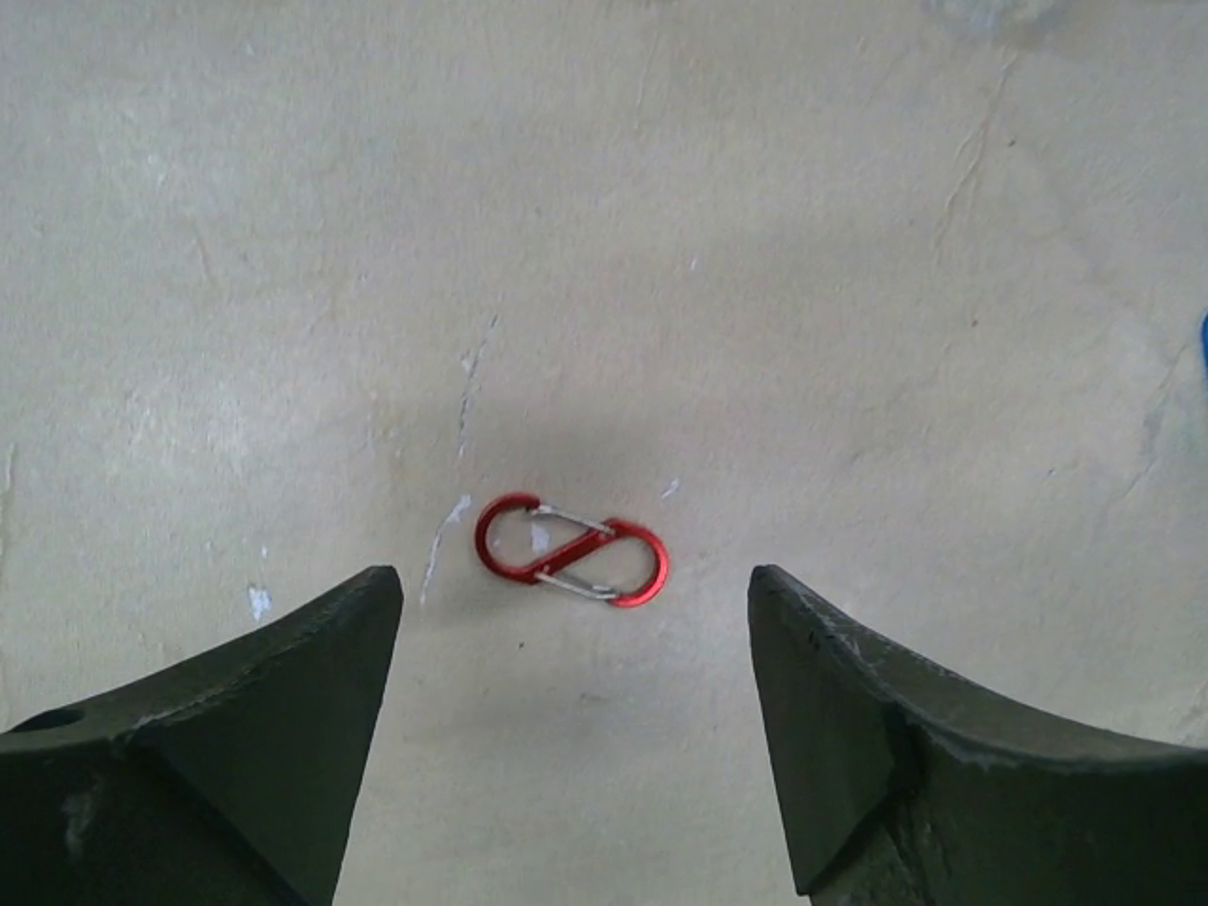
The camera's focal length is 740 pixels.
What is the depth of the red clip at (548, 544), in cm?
19.8
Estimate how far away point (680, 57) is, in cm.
18.5
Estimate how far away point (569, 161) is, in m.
0.183
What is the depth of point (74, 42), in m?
0.162
